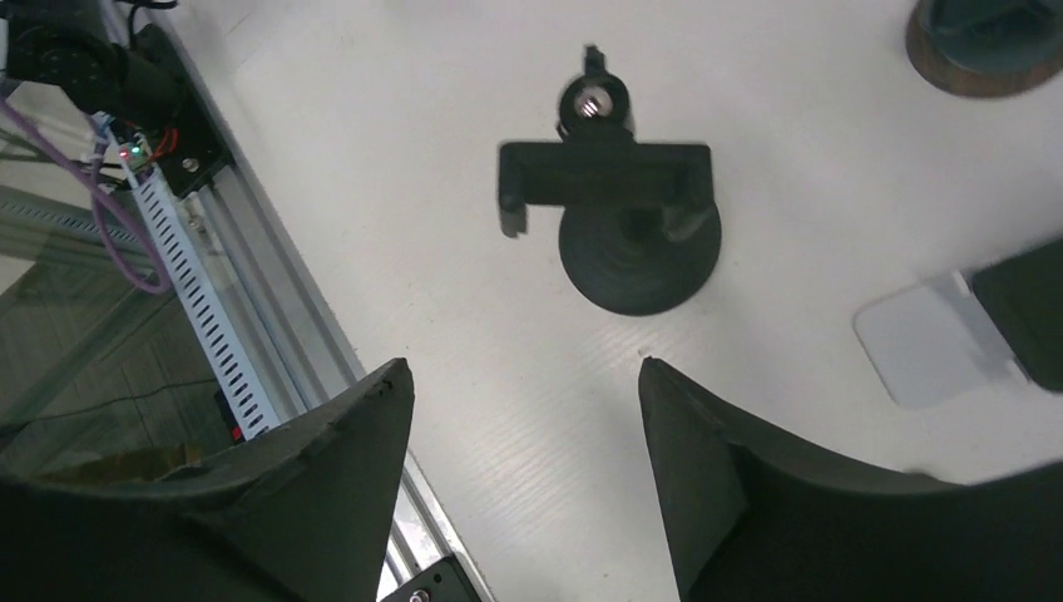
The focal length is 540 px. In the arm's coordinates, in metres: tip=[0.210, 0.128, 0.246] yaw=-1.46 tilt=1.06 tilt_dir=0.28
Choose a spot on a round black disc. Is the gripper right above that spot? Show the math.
Round black disc: pixel (636, 272)
Where the gripper would land: (629, 382)
Error right in the picture ≈ 0.008 m
Error up in the picture ≈ 0.074 m
Picture right, in the arm's axes = (cos(yaw), sin(yaw)) = (cos(-1.46), sin(-1.46)) = (0.111, -0.994)
Picture up, in the arm's axes = (-sin(yaw), cos(yaw)) = (0.994, 0.111)
Move = error right × picture right + error up × picture up = 0.008 × (0.111, -0.994) + 0.074 × (0.994, 0.111) = (0.074, 0.000) m
New position = tip + move = (0.210, 0.128) + (0.074, 0.000) = (0.284, 0.128) m
Length of the move = √(0.074² + 0.000²) = 0.074 m
Lined up (within 0.02 m)? 0.074 ≥ 0.02, so no
